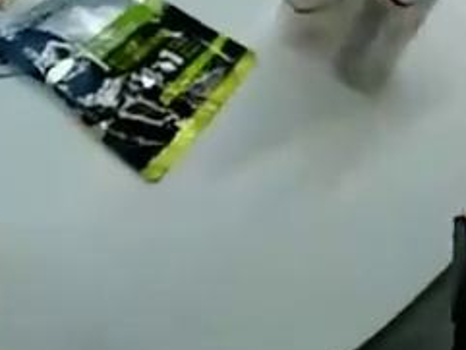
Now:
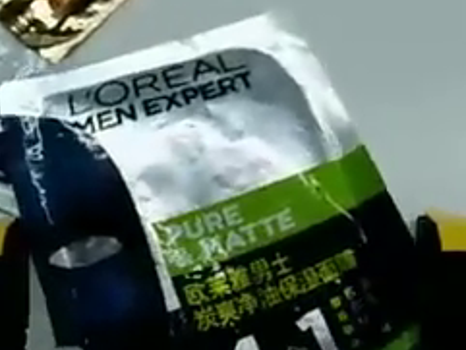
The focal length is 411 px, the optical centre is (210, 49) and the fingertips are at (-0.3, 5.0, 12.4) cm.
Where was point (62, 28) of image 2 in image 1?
out of view
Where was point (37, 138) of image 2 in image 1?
[16, 39]
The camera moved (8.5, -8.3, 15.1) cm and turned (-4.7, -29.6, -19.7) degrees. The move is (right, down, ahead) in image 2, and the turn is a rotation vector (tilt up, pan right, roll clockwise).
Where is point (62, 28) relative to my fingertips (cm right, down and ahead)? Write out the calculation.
In image 1: out of view, so can't triangulate
Depth by eye ~ 16.6 cm
Right of the camera ~ -6.3 cm
Down from the camera ~ -0.9 cm
Offset = (right, down, depth) - fingertips = (-6.3, -0.9, 16.6) - (-0.3, 5.0, 12.4) = (-6.0, -5.9, 4.2) cm
If I closed now, would that point be between the fingertips? no
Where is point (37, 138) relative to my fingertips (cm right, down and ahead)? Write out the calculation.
In image 1: (16, 39)
Lens distortion: large, but it mostly cancels out here
With the camera's turn undone = (16, 39) rotated by (4.7, 29.6, 19.7) degrees = (256, -17)
Shift in x = 256 - 37 = 219 px
Pixels from centre = 256 - 210 = 46 px
Depth = (focal length * move right - pixels from centre * move ahead) / shift = (411 * 8.5 - 46 * 15.1) / 219 = (3493.5 - 694.6) / 219 = 2798.9 / 219 = 12.8 cm
Right of the camera ~ -5.9 cm
Down from the camera ~ 3.0 cm
Offset = (right, down, depth) - fingertips = (-5.9, 3.0, 12.8) - (-0.3, 5.0, 12.4) = (-5.6, -2.0, 0.4) cm
If I closed now, would that point be between the fingertips? no
